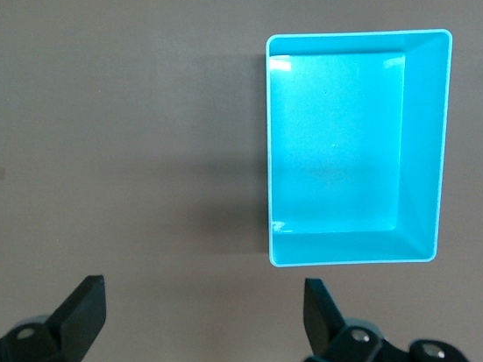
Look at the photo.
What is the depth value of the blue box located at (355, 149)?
55.4 cm.
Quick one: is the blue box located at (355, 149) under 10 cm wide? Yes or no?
No.
